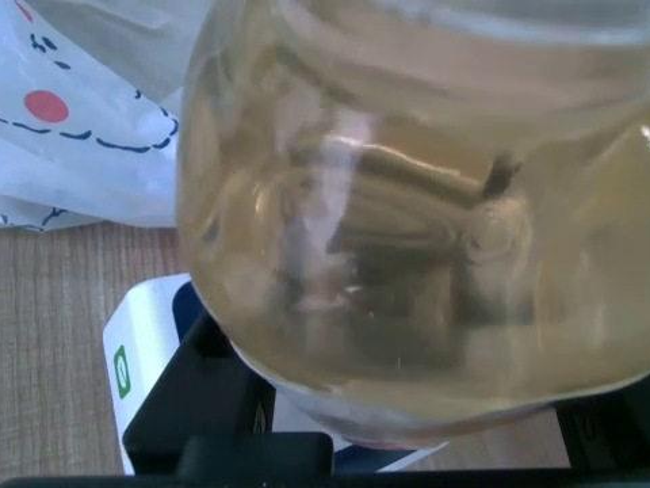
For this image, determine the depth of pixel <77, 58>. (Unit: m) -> ~0.188 metres
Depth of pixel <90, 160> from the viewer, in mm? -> ~187 millimetres
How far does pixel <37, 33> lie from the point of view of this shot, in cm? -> ~18.0 centimetres
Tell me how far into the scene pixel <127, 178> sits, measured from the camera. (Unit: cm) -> ~19.2 centimetres
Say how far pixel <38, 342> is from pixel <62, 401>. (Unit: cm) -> ~2.6 centimetres
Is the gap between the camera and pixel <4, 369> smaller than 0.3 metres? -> yes
